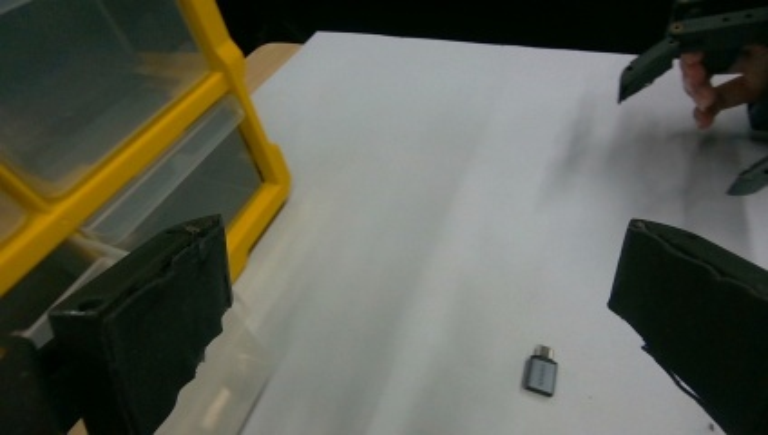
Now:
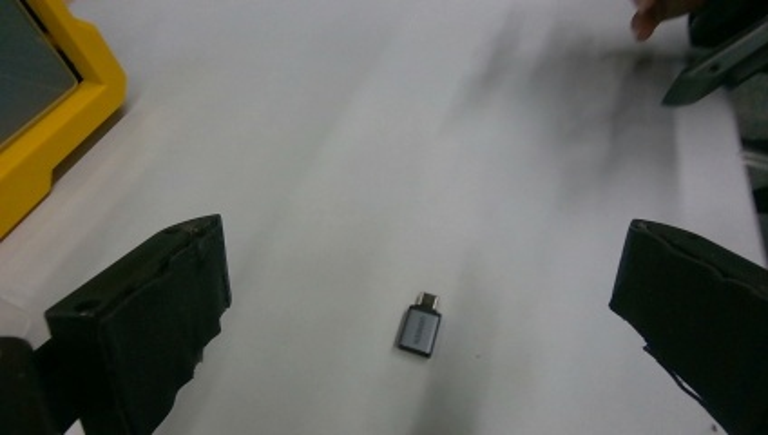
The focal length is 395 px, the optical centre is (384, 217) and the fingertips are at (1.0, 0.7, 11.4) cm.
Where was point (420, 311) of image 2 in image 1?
[540, 360]
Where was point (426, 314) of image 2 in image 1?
[545, 362]
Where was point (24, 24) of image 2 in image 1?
[241, 150]
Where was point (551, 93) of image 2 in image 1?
[626, 172]
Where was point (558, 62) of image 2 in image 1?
[630, 145]
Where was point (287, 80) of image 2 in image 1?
[406, 171]
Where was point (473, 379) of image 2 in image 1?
[588, 415]
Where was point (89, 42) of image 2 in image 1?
[274, 157]
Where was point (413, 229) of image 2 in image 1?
[525, 293]
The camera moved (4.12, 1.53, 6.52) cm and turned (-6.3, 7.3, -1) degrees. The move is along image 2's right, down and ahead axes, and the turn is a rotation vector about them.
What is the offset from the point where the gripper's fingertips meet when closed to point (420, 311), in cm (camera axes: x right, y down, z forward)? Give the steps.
Same point in image 1: (540, 360)
Lens distortion: small
Without the rotation = (540, 360) rotated by (6.3, -7.3, 1) degrees = (478, 310)
Parallax in x = 478 - 420 = 58 px
Pixels from centre = 478 - 384 = 94 px
Depth = (focal length * move right - pixels from centre * move ahead) / parallax = (395 * 4.12 - 94 * 6.52) / 58 = (1627.4 - 612.88) / 58 = 1014.52 / 58 = 17.5 cm
Right of the camera = (x - centre x) * depth / focal length = (420 - 384) * 17.5 / 395 = 1.6 cm
Down from the camera = (y - centre y) * depth / focal length = (311 - 217) * 17.5 / 395 = 4.2 cm
From the fingertips = (right, down, depth) - fingertips = (1.6, 4.2, 17.5) - (1.0, 0.7, 11.4) = (0.6, 3.5, 6.1) cm
Would closing now pinch that exact spot? no
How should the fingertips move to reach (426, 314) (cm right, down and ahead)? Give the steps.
Same point in image 1: (545, 362)
Lens distortion: small
Without the rotation = (545, 362) rotated by (6.3, -7.3, 1) degrees = (483, 312)
Parallax in x = 483 - 426 = 57 px
Pixels from centre = 483 - 384 = 99 px
Depth = (focal length * move right - pixels from centre * move ahead) / parallax = (395 * 4.12 - 99 * 6.52) / 57 = (1627.4 - 645.48) / 57 = 981.92 / 57 = 17.2 cm
Right of the camera = (x - centre x) * depth / focal length = (426 - 384) * 17.2 / 395 = 1.8 cm
Down from the camera = (y - centre y) * depth / focal length = (314 - 217) * 17.2 / 395 = 4.2 cm
From the fingertips = (right, down, depth) - fingertips = (1.8, 4.2, 17.2) - (1.0, 0.7, 11.4) = (0.8, 3.5, 5.8) cm
Would closing now pinch that exact spot? no
